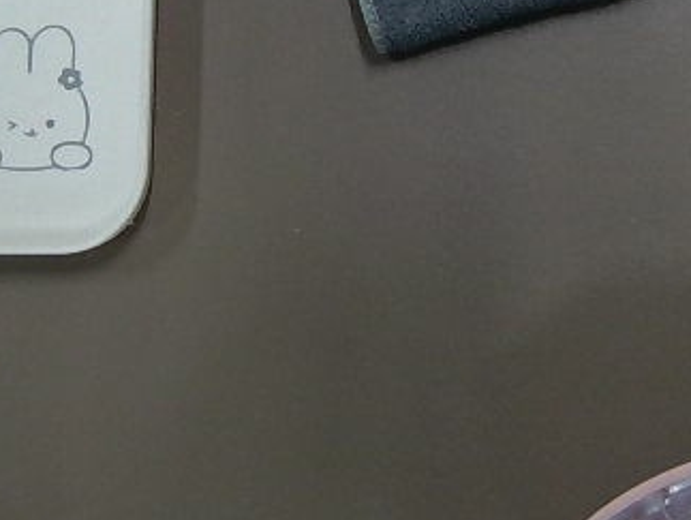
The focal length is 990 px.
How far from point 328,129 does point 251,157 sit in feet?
0.112

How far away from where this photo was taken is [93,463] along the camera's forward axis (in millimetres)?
421

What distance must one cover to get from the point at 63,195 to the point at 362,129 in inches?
5.12

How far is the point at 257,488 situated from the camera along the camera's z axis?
0.406m

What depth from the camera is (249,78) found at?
0.414 metres

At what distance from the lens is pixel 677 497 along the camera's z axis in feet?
0.961

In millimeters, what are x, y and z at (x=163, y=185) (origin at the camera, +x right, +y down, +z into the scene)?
(-76, -32, 420)

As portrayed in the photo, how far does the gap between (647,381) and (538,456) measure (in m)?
0.051

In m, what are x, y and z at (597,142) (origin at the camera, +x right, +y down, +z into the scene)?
(0.100, -0.046, 0.384)

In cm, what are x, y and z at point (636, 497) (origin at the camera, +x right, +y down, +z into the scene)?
(8.4, 6.8, 28.5)

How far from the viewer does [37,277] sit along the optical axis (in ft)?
1.409

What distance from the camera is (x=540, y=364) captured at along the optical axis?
385 mm

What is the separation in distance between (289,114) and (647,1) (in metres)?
0.153

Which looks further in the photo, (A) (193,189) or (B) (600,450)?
(A) (193,189)

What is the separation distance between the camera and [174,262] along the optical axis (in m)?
0.418

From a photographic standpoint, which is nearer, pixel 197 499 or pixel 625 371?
pixel 625 371

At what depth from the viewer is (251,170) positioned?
16.24 inches

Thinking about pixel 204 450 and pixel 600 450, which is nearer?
pixel 600 450

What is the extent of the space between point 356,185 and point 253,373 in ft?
0.284

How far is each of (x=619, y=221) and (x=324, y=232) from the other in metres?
0.118

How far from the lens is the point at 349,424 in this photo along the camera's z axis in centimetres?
40.0
